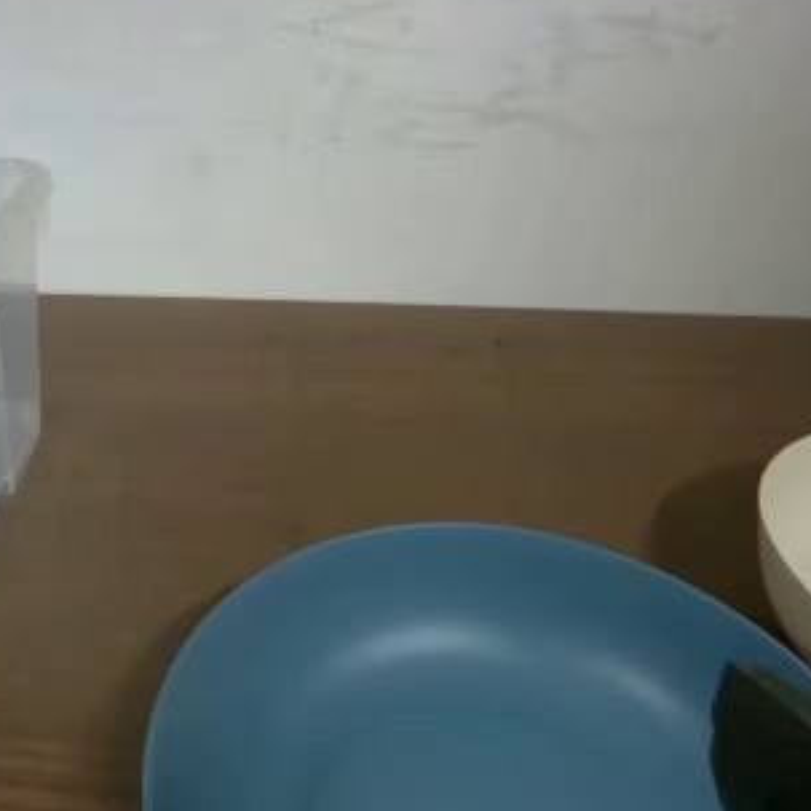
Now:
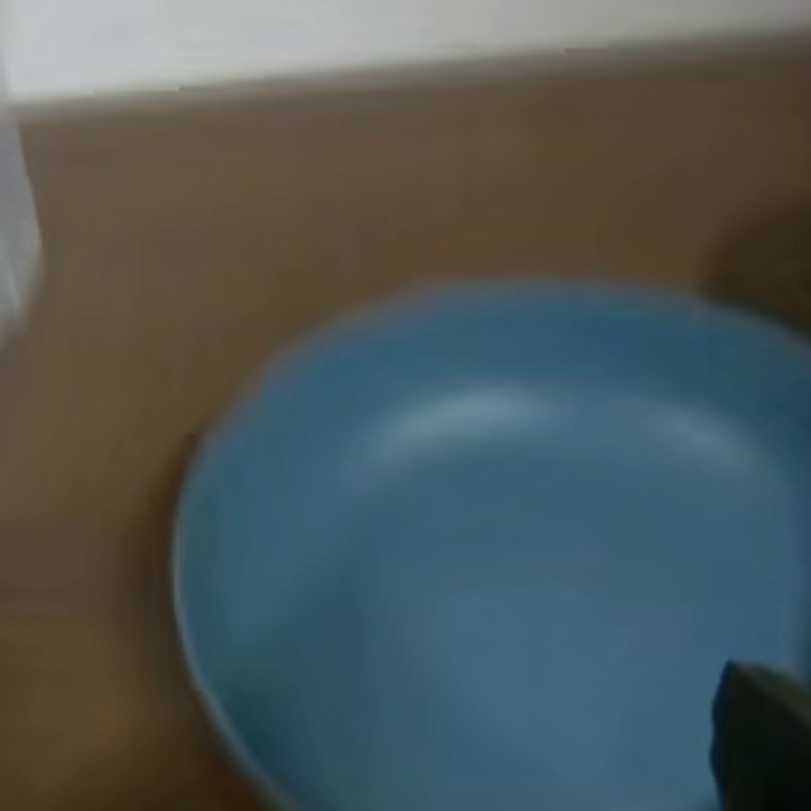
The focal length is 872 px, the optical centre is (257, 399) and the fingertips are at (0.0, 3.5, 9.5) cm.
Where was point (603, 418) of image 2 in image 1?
[555, 662]
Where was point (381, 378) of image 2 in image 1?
[356, 595]
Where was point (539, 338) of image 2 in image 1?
[501, 578]
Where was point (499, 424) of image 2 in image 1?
[461, 653]
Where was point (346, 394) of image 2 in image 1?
[322, 606]
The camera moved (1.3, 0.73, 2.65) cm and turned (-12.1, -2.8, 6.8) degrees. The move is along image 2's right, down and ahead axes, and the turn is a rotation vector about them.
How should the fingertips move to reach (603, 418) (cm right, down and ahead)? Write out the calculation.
Same point in image 1: (555, 662)
Lens distortion: small, but there's too little parallax to triangulate reliably
Depth by eye ≈ 29.2 cm
Right of the camera = (x - centre x) · depth / focal length = (603 - 257) · 29.2 / 872 = 11.6 cm
Down from the camera = (y - centre y) · depth / focal length = (418 - 399) · 29.2 / 872 = 0.6 cm
Offset = (right, down, depth) - fingertips = (11.6, 0.6, 29.2) - (0.0, 3.5, 9.5) = (11.6, -2.9, 19.7) cm
Between the fingers? no
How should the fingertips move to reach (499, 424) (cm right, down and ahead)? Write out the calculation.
Same point in image 1: (461, 653)
Lens distortion: small, but there's too little parallax to triangulate reliably
Depth by eye ≈ 30.0 cm
Right of the camera = (x - centre x) · depth / focal length = (499 - 257) · 30.0 / 872 = 8.3 cm
Down from the camera = (y - centre y) · depth / focal length = (424 - 399) · 30.0 / 872 = 0.9 cm
Offset = (right, down, depth) - fingertips = (8.3, 0.9, 30.0) - (0.0, 3.5, 9.5) = (8.3, -2.6, 20.5) cm
Between the fingers? no
